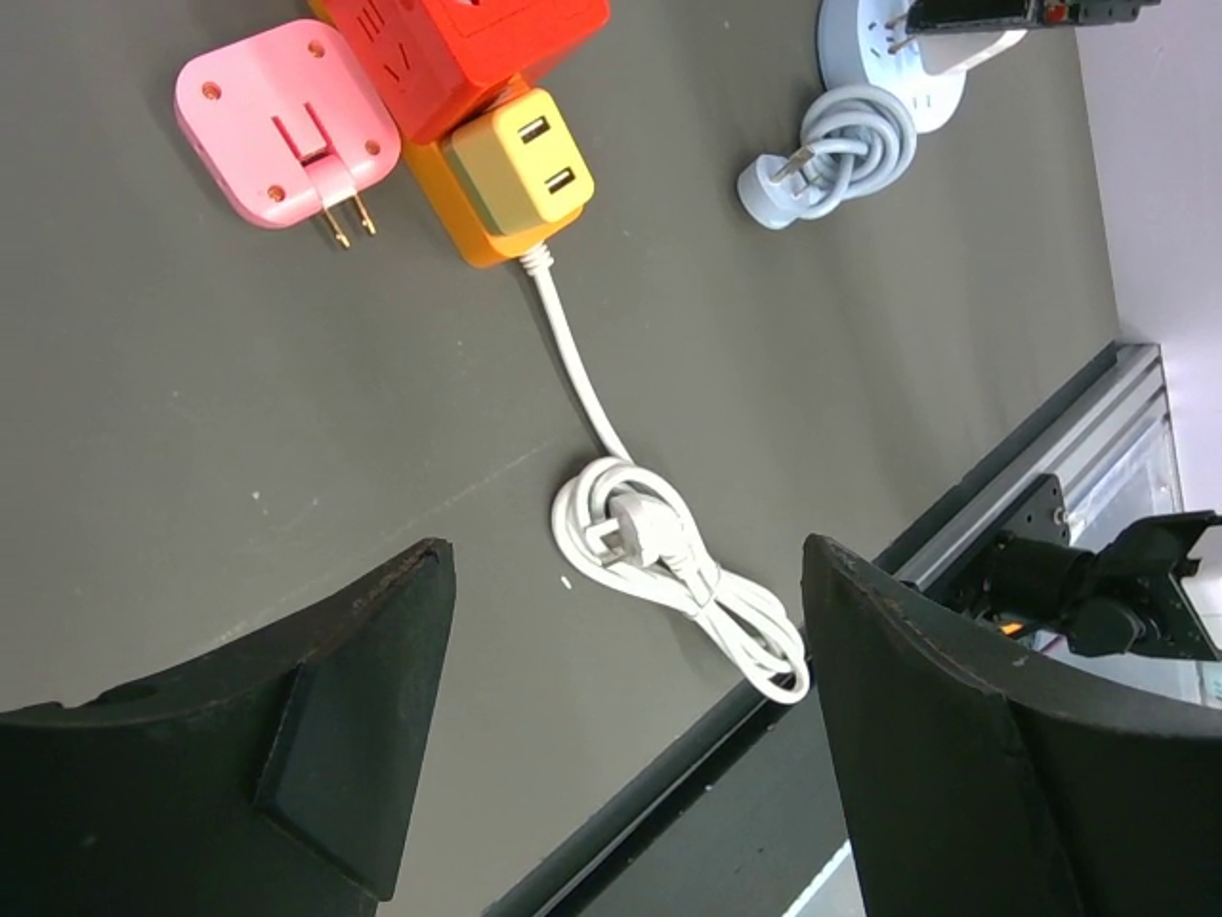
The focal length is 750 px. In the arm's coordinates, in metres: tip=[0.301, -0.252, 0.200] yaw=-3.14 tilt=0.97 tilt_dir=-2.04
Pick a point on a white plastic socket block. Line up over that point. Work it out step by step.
White plastic socket block: pixel (863, 33)
Spot straight below the gripper: (378, 489)
Gap right in the picture ≈ 0.246 m
Gap up in the picture ≈ 0.235 m
Picture right, in the arm's axes = (cos(yaw), sin(yaw)) = (cos(-3.14), sin(-3.14)) = (-1.000, -0.002)
Picture up, in the arm's axes = (-sin(yaw), cos(yaw)) = (0.002, -1.000)
Move = gap right × picture right + gap up × picture up = 0.246 × (-1.000, -0.002) + 0.235 × (0.002, -1.000) = (-0.246, -0.235) m
Target = tip + move = (0.301, -0.252) + (-0.246, -0.235) = (0.055, -0.487) m
Length of the move = √((-0.246)² + (-0.235)²) = 0.340 m
Lined up before the move (within 0.02 m)? 0.340 ≥ 0.02, so no
